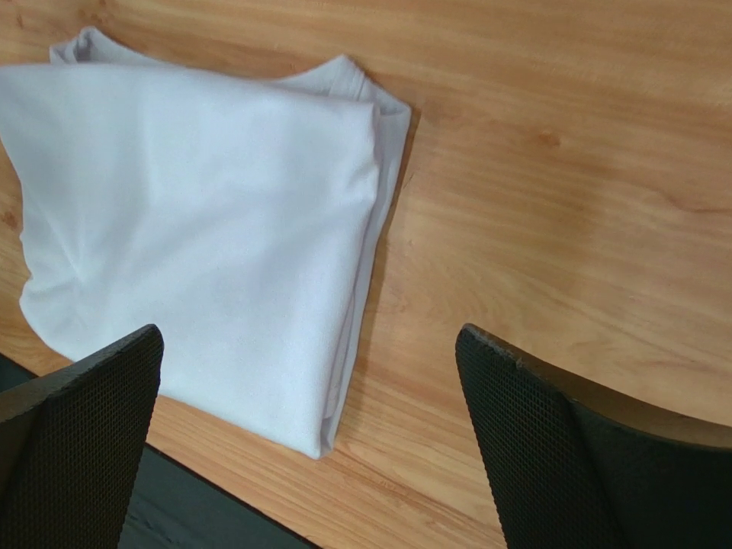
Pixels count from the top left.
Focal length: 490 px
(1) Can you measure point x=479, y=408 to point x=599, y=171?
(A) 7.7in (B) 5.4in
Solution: B
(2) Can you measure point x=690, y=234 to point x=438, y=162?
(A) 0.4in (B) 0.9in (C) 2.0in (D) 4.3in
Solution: D
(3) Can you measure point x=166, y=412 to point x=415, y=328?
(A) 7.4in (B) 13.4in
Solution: A
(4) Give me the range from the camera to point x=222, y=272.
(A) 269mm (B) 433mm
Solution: A
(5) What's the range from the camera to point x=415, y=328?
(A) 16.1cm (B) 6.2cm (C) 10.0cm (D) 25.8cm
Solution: D
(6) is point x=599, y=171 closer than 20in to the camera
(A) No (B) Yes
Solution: B
